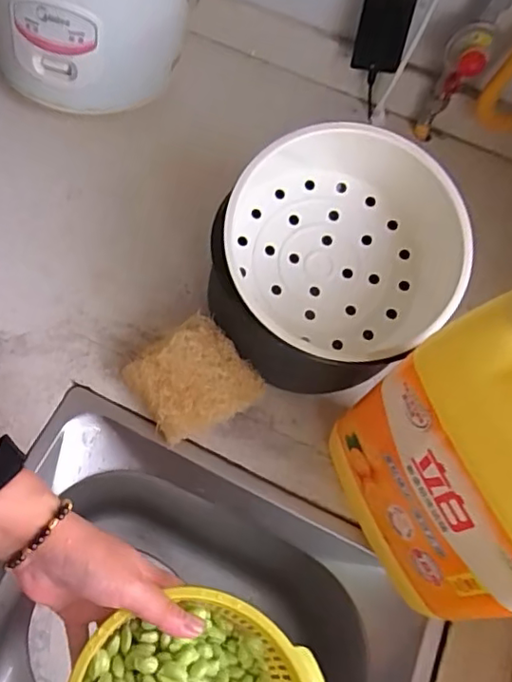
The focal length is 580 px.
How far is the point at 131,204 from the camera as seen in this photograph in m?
0.664

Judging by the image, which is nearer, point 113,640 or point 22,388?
point 113,640

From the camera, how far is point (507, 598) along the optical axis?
0.391 metres

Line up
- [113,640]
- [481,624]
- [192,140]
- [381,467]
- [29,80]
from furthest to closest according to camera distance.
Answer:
1. [192,140]
2. [29,80]
3. [481,624]
4. [381,467]
5. [113,640]

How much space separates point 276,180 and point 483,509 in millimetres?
320

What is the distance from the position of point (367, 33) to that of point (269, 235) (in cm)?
32.9

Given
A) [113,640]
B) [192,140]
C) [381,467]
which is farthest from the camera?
[192,140]

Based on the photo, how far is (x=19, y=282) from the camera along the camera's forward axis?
554 mm

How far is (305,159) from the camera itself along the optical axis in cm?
54.7

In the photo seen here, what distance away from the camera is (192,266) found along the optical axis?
23.89 inches

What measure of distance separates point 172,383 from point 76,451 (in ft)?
0.373

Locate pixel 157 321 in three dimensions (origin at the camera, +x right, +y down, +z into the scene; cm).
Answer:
(-10.0, -1.8, 55.8)

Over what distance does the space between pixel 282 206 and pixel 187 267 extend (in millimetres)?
118

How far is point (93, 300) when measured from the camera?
56.5 centimetres

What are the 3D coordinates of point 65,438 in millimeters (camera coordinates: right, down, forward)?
(-175, 88, 497)

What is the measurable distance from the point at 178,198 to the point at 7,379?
0.970 feet

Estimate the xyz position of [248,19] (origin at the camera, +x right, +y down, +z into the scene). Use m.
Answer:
(-0.020, -0.391, 0.752)

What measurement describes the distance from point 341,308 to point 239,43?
0.421 m

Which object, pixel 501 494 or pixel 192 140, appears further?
pixel 192 140

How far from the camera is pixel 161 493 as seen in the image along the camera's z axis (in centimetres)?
55.2

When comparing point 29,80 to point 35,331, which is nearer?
point 35,331

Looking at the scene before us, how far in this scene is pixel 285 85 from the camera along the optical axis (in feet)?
2.618

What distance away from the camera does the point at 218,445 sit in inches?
20.65
